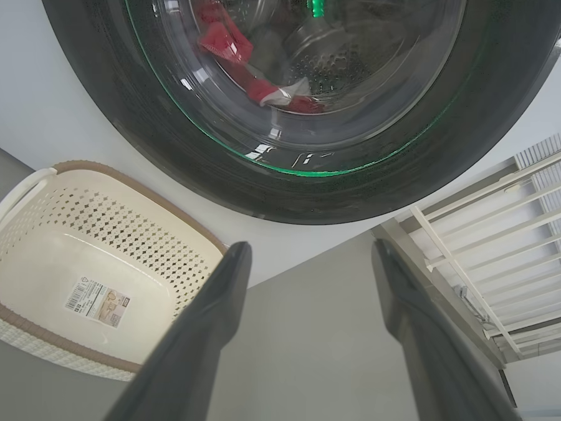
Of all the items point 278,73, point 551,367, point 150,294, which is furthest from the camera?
point 551,367

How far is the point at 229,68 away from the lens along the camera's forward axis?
0.43 metres

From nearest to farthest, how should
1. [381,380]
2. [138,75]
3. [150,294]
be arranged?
1. [138,75]
2. [150,294]
3. [381,380]

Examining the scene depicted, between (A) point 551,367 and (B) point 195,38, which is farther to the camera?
(A) point 551,367

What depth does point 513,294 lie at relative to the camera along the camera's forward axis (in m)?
1.94

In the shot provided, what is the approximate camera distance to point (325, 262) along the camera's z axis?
3.659 feet

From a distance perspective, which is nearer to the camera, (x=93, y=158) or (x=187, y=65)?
(x=187, y=65)

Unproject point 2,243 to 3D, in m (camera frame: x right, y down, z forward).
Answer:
(-0.342, 0.041, 0.392)

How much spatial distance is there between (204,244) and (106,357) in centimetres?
22.6

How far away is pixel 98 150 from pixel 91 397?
1.127 ft

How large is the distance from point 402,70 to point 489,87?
108mm

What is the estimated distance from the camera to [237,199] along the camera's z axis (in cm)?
42.4

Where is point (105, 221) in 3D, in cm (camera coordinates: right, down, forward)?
(-28.0, 1.9, 51.4)

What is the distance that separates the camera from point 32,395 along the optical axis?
1.243 feet

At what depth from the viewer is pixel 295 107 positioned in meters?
0.47

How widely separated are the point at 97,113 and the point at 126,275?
27.3 centimetres

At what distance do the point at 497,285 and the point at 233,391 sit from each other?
6.730ft

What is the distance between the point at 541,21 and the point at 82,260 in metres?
0.66

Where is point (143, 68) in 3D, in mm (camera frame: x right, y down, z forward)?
(-148, -154, 348)

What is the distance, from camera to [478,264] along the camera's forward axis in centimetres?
178.9

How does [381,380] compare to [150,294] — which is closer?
[150,294]

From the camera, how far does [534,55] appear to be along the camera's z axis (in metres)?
0.26

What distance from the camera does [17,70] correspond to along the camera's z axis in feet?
1.28
